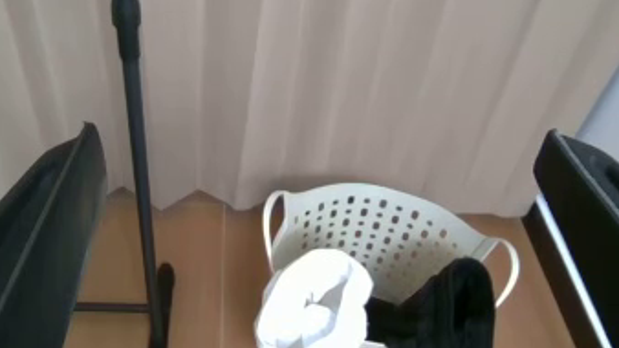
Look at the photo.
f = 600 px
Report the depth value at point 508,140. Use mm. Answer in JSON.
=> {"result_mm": 1452}
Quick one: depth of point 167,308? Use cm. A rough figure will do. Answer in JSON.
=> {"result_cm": 130}
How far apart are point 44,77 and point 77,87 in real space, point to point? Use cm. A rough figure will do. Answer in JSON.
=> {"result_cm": 7}
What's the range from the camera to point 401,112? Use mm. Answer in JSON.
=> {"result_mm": 1367}
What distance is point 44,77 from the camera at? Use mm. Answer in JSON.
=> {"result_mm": 1191}
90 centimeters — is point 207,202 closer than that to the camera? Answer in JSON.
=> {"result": false}
